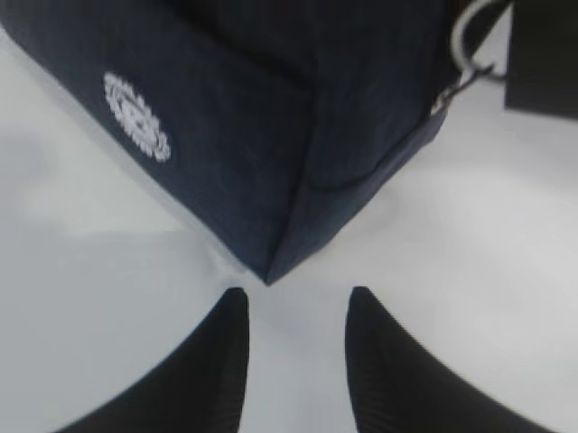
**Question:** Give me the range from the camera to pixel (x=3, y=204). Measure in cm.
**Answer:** 23.4 centimetres or so.

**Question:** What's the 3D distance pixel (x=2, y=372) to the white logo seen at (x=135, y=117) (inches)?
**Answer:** Close to 5.7 inches.

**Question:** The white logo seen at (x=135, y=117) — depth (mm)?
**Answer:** I'd say 163 millimetres.

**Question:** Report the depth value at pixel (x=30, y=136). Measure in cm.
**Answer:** 24.5 centimetres, roughly.

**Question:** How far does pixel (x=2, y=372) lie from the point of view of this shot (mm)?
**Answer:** It's roughly 210 millimetres from the lens.

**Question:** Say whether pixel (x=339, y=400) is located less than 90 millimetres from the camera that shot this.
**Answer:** no

